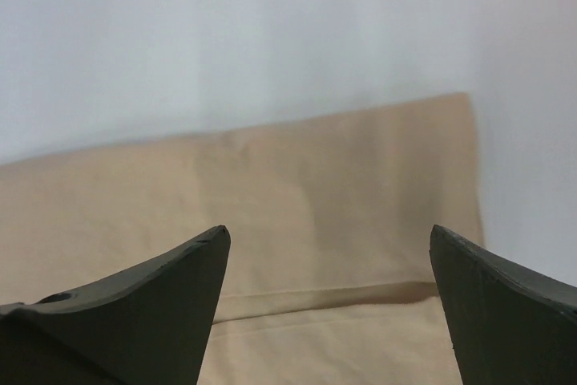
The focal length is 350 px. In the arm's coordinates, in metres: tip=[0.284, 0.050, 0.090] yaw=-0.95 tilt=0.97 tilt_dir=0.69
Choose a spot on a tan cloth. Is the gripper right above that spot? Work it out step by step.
Tan cloth: pixel (329, 190)
Spot straight below the gripper: (341, 229)
Error right in the image ≈ -0.007 m
Error up in the image ≈ 0.026 m
Image right, in the arm's axes = (cos(yaw), sin(yaw)) = (cos(-0.95), sin(-0.95)) = (0.582, -0.813)
Image up, in the arm's axes = (-sin(yaw), cos(yaw)) = (0.813, 0.582)
Move = error right * image right + error up * image up = -0.007 * (0.582, -0.813) + 0.026 * (0.813, 0.582) = (0.017, 0.021) m
Goal = tip + move = (0.284, 0.050) + (0.017, 0.021) = (0.301, 0.071) m
Distance to move = sqrt(0.017^2 + 0.021^2) = 0.027 m
Lined up (within 0.02 m)? 0.027 >= 0.02, so no
